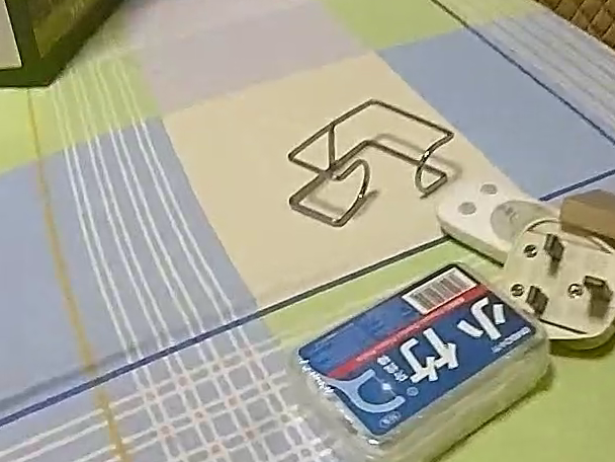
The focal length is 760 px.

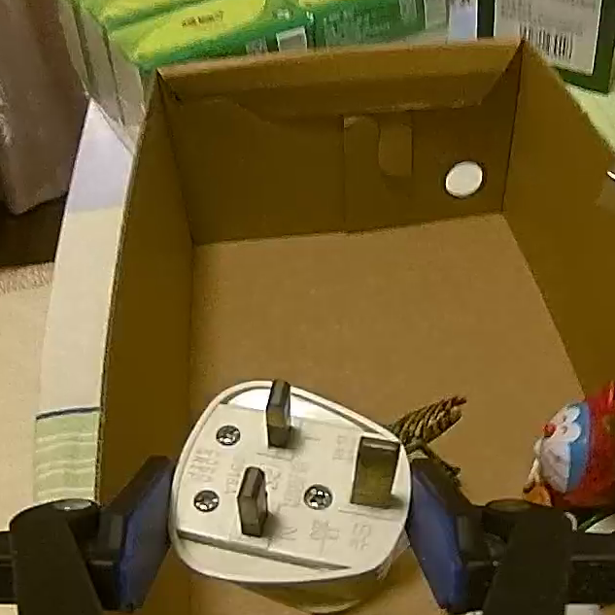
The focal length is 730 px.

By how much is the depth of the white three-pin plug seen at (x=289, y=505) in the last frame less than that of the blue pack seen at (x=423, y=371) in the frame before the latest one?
12 cm.
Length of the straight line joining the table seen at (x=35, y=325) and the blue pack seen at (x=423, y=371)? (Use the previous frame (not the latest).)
18 cm.
